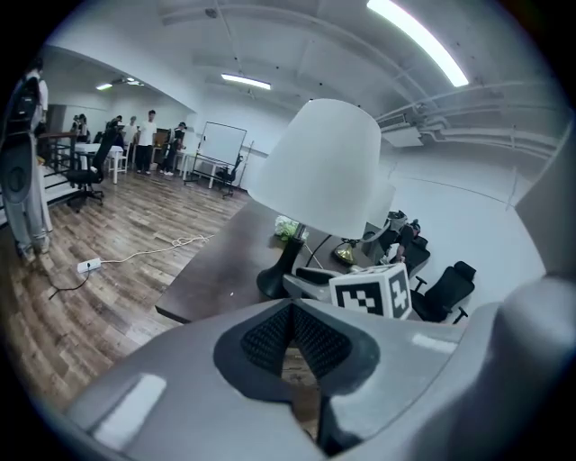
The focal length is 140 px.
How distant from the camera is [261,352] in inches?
2.60

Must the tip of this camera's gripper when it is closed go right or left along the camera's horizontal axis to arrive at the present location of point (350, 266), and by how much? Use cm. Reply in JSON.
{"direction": "right", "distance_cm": 25.5}

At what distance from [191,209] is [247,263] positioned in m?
2.288

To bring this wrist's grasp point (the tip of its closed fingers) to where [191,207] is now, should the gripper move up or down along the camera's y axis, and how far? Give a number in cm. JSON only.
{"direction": "up", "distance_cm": 47.0}

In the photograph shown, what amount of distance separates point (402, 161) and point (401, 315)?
3674mm

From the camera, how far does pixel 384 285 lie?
108 mm

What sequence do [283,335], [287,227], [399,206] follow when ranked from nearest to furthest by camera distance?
[283,335] < [287,227] < [399,206]

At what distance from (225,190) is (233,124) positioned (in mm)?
2009

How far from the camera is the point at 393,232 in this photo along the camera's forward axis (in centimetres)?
131.0

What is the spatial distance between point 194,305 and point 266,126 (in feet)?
14.780

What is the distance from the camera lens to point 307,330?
0.085 metres

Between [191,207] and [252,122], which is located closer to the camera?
[191,207]

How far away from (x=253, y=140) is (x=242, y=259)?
4290mm

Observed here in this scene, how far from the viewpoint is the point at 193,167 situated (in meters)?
3.005

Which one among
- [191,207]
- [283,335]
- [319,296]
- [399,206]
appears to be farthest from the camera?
[399,206]

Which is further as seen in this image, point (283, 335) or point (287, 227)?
point (287, 227)

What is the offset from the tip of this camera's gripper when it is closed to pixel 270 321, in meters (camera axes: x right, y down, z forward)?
(-0.021, 0.006, -0.031)

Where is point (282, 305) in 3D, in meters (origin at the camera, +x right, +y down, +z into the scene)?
(-0.006, 0.057, 0.096)

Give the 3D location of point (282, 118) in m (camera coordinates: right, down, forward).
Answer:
(-0.225, -3.296, 3.258)

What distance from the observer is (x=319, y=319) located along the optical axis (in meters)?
0.076

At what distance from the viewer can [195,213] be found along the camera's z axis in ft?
6.254

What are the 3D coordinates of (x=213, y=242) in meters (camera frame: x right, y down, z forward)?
(-0.215, 0.031, 0.353)

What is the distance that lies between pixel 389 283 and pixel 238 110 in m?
4.898

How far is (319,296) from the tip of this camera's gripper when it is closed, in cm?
8.9

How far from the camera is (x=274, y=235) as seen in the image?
55.1cm

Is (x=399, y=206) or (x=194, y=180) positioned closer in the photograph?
(x=399, y=206)

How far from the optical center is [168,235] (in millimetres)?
1251
